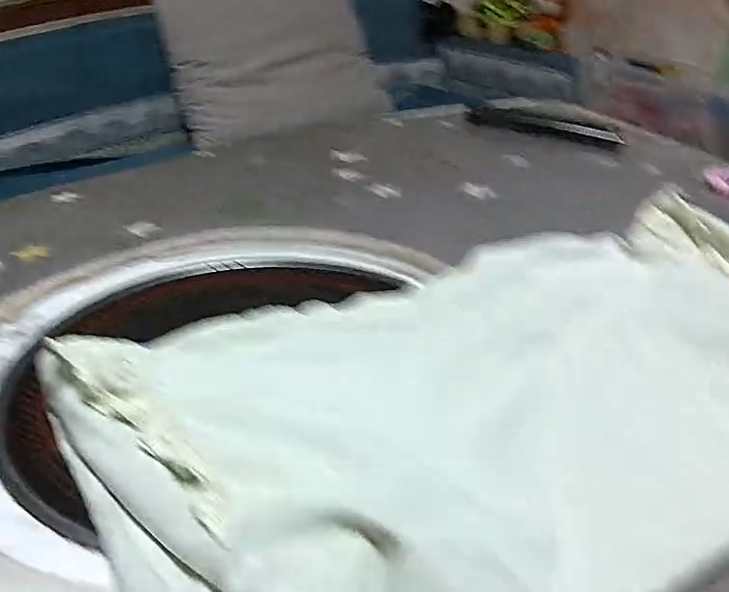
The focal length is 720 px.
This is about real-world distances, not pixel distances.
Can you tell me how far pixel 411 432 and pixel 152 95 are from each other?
6.011 ft

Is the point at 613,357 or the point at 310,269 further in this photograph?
the point at 310,269

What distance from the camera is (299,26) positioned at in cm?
193.7

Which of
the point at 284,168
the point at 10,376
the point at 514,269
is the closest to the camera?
the point at 10,376

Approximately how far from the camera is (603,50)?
6.501 ft

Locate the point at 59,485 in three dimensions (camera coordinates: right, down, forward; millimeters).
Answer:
(-119, 72, 257)

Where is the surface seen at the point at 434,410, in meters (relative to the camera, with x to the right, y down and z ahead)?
(0.029, 0.046, 0.292)

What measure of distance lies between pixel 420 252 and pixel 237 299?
118 mm

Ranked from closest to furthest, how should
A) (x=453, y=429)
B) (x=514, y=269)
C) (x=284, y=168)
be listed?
(x=453, y=429)
(x=514, y=269)
(x=284, y=168)

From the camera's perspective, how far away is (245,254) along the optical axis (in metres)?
0.440

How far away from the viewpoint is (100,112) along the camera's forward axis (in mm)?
1826

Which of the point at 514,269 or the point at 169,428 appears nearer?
the point at 169,428

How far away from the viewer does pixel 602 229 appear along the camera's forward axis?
0.495 metres

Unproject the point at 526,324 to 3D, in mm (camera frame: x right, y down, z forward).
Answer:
(81, 12, 354)

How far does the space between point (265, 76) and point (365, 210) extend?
1499mm

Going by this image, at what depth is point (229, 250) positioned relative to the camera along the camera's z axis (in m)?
0.448

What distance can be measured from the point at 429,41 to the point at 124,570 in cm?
232.7

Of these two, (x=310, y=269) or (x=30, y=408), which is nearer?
(x=30, y=408)

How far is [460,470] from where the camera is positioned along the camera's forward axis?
25.7 cm

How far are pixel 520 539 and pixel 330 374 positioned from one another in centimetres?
11.8

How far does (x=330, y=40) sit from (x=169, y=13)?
46.2 cm

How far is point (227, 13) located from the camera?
183.2cm

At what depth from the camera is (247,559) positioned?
0.190 metres
